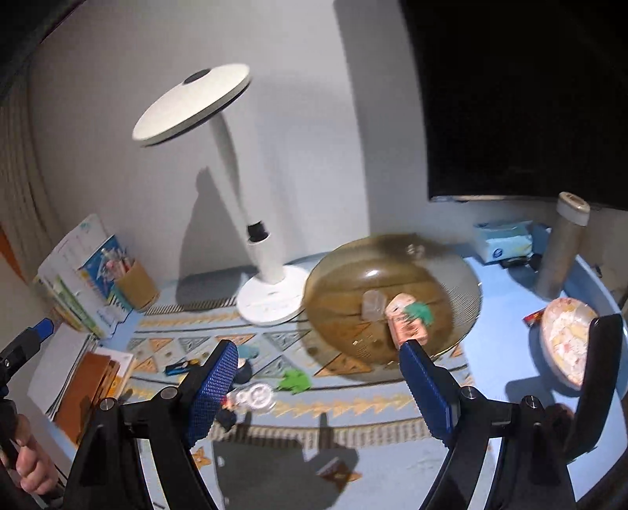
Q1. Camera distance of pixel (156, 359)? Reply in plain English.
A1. Pixel (156, 359) sits 40.5 cm from the camera.

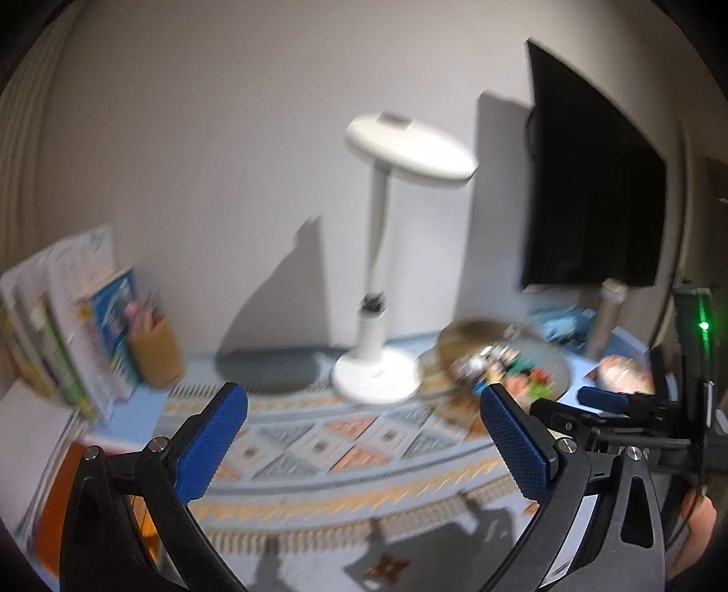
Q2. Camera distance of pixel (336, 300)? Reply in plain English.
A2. Pixel (336, 300) sits 53.3 cm from the camera.

